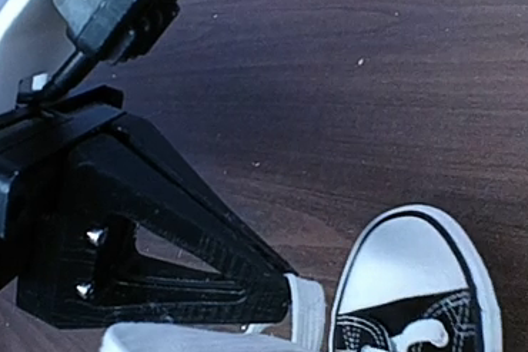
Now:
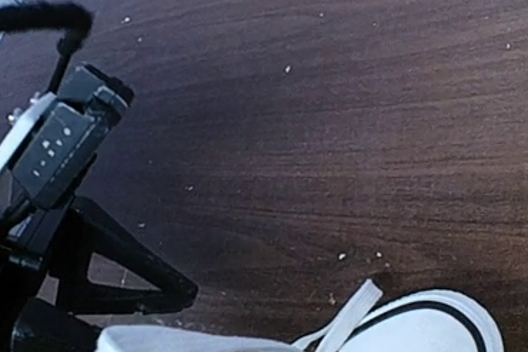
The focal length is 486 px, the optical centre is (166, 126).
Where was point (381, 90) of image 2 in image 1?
[448, 93]
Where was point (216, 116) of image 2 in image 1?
[287, 98]
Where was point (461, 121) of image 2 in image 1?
[519, 132]
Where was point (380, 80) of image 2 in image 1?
[447, 84]
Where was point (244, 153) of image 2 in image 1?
[312, 137]
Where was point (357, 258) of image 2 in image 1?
hidden
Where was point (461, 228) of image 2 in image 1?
[508, 232]
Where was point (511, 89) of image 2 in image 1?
out of view
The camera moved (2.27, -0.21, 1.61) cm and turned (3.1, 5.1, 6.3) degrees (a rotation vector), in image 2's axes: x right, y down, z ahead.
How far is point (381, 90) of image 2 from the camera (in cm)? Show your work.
In image 1: (448, 93)
Lens distortion: too large to triangulate
Depth by eye ~ 28.7 cm
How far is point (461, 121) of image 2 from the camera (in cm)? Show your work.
In image 1: (519, 132)
Lens distortion: too large to triangulate
Depth by eye ~ 24.0 cm
